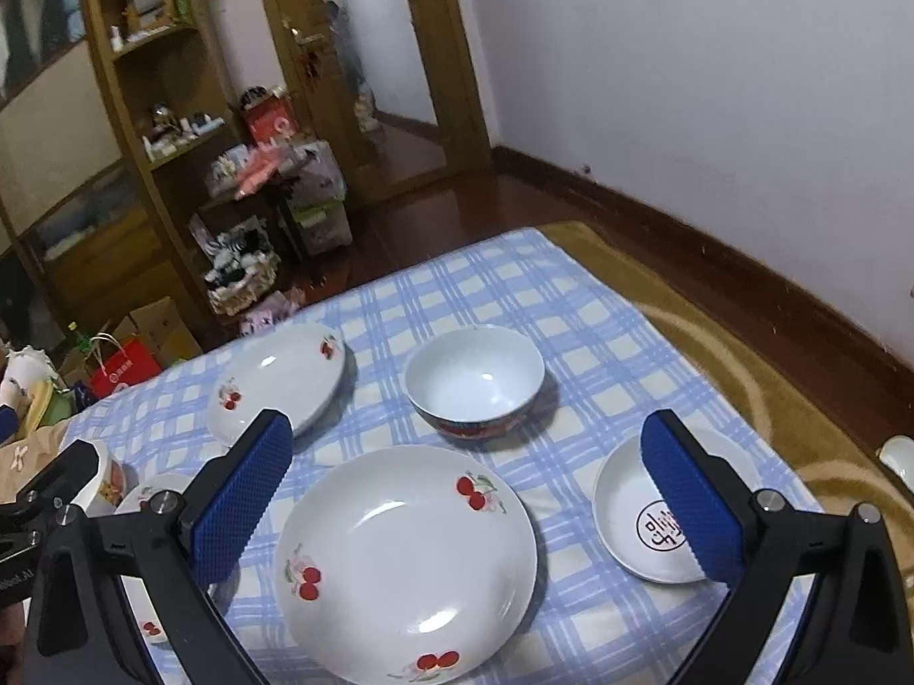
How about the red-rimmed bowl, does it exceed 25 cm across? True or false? False.
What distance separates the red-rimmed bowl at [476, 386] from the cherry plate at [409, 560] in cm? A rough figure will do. 17
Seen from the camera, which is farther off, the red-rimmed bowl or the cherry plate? red-rimmed bowl
